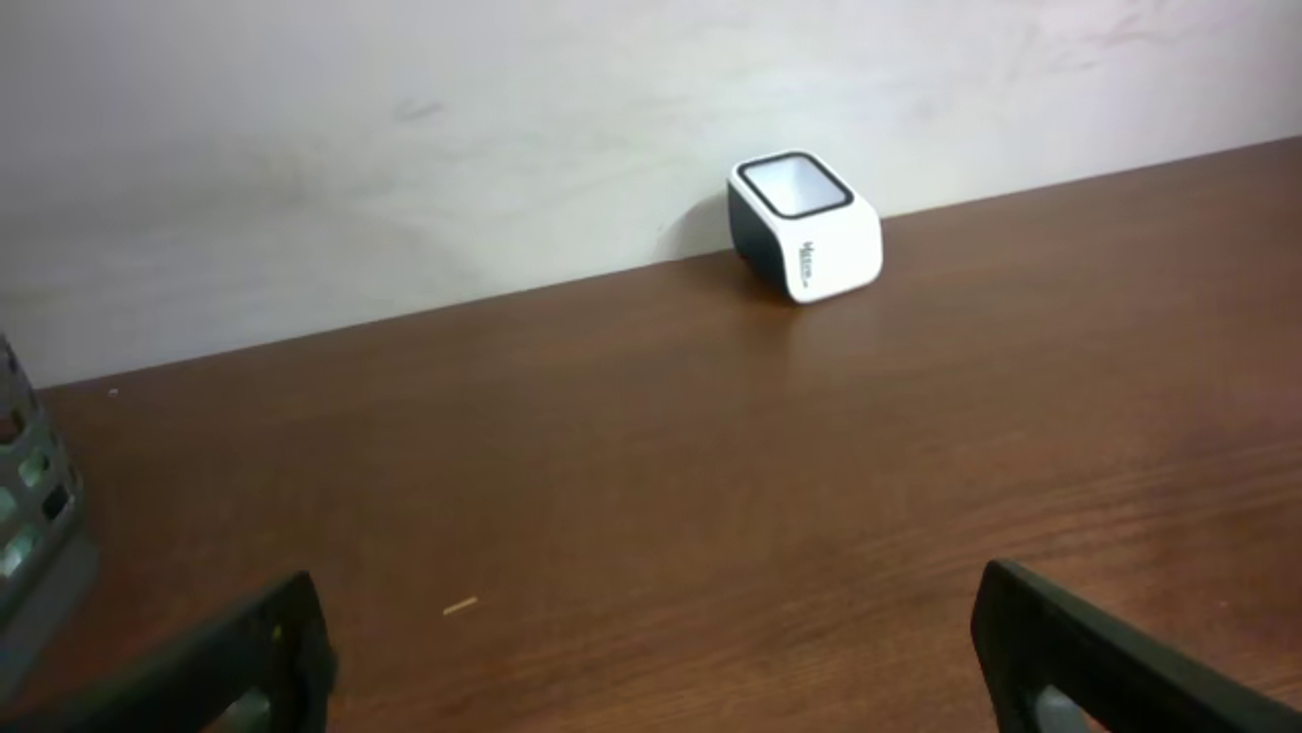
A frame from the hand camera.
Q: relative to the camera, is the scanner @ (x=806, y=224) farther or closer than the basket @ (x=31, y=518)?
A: farther
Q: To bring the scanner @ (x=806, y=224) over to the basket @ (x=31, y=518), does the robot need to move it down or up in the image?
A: down
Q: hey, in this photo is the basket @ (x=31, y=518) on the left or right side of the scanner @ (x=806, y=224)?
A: left
